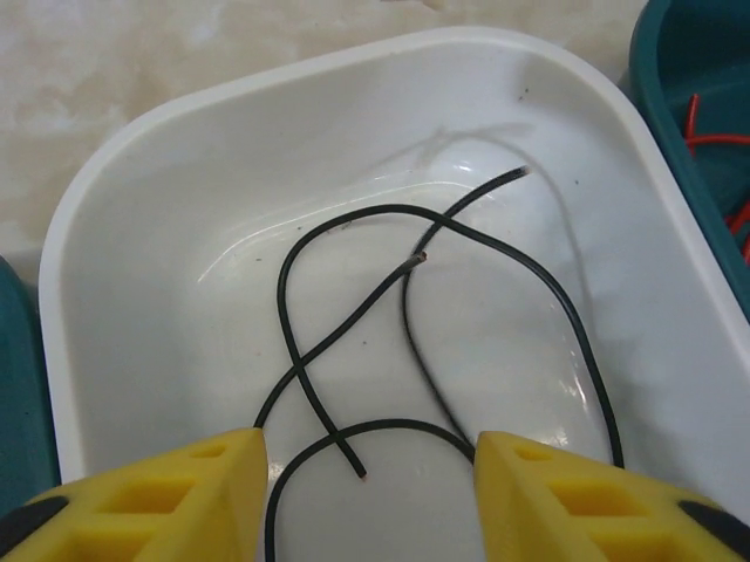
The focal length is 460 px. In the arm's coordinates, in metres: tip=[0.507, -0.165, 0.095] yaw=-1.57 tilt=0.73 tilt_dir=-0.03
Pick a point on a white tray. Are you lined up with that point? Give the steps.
White tray: pixel (176, 227)
Where the gripper would land if lowered straight down: (364, 436)
Offset right in the image: about -0.064 m
Offset up in the image: about 0.068 m
Image right, in the arm's axes = (cos(yaw), sin(yaw)) = (cos(-1.57), sin(-1.57)) = (0.001, -1.000)
Image up, in the arm's axes = (-sin(yaw), cos(yaw)) = (1.000, 0.001)
Move = offset right * image right + offset up * image up = -0.064 * (0.001, -1.000) + 0.068 * (1.000, 0.001) = (0.068, 0.064) m
Goal = tip + move = (0.507, -0.165) + (0.068, 0.064) = (0.575, -0.101) m
Length of the move = sqrt(0.068^2 + 0.064^2) = 0.093 m
Lined up (within 0.02 m)? 0.093 >= 0.02, so no
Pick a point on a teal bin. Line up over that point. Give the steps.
Teal bin: pixel (691, 43)
Where the gripper would land if lowered straight down: (364, 436)
Offset right in the image: about 0.119 m
Offset up in the image: about 0.139 m
Image right, in the arm's axes = (cos(yaw), sin(yaw)) = (cos(-1.57), sin(-1.57)) = (0.001, -1.000)
Image up, in the arm's axes = (-sin(yaw), cos(yaw)) = (1.000, 0.001)
Move = offset right * image right + offset up * image up = 0.119 * (0.001, -1.000) + 0.139 * (1.000, 0.001) = (0.139, -0.119) m
Goal = tip + move = (0.507, -0.165) + (0.139, -0.119) = (0.646, -0.284) m
Length of the move = sqrt(0.139^2 + (-0.119)^2) = 0.183 m
Lined up before moving (within 0.02 m)? 0.183 >= 0.02, so no
